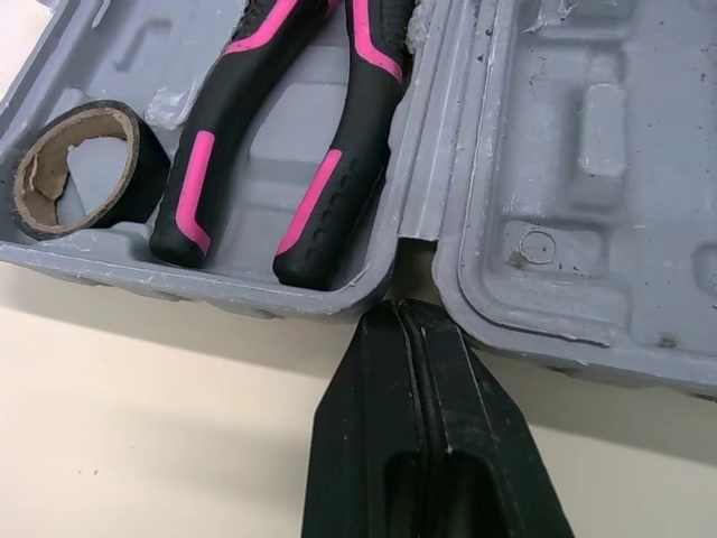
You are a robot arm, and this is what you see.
The spot at pixel column 585, row 200 — depth? No need to be exact. Use a full sentence.
=> The spot at pixel column 585, row 200 has a depth from the camera of 9 cm.
The spot at pixel column 683, row 224 — depth? No need to be exact. Use a full sentence.
=> The spot at pixel column 683, row 224 has a depth from the camera of 9 cm.
The spot at pixel column 55, row 209 — depth? No need to be exact. Use a full sentence.
=> The spot at pixel column 55, row 209 has a depth from the camera of 13 cm.
The spot at pixel column 185, row 151 — depth? No need to be exact. Use a full sentence.
=> The spot at pixel column 185, row 151 has a depth from the camera of 11 cm.
The spot at pixel column 373, row 164 — depth? No need to be exact. Use a full sentence.
=> The spot at pixel column 373, row 164 has a depth from the camera of 10 cm.
The spot at pixel column 352, row 137 — depth? No need to be exact. Use a full sentence.
=> The spot at pixel column 352, row 137 has a depth from the camera of 10 cm.
How far off is the spot at pixel column 340, row 251 from whoever took this picture? No need to be exact. Use a full sentence.
=> In this image, the depth of the spot at pixel column 340, row 251 is roughly 10 cm.
What is the direct line distance between the spot at pixel column 340, row 251 and the spot at pixel column 352, row 137? No need to be exact. Use a full sentence.
=> The estimated distance from the spot at pixel column 352, row 137 to the spot at pixel column 340, row 251 is 3 cm.
